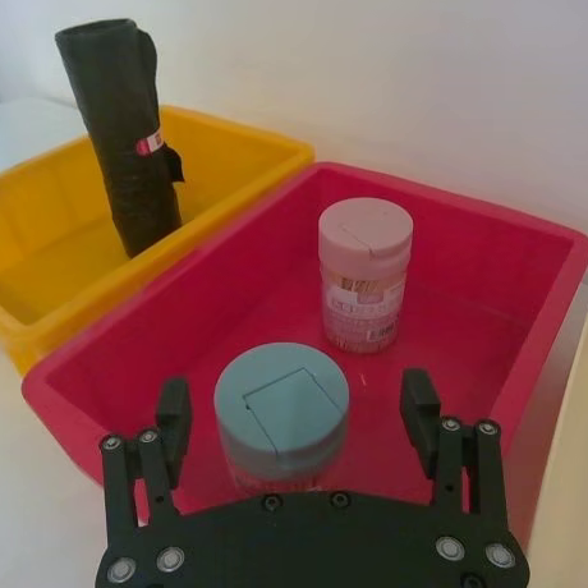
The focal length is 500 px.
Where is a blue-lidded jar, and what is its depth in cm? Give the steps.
Position in the image: (283, 416)
Endpoints: (281, 343), (281, 481)
Size in pixels = 481 − 343 = 138 px
Actual size ≈ 5.0 cm
Depth = focal length × actual size ÷ size in pixels = 500 × 5.0 ÷ 138 = 18.1 cm
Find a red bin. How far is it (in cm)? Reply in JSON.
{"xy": [532, 345], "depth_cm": 21.0}
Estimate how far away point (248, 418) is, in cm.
17.3
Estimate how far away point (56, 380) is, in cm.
21.5
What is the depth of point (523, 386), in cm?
19.4
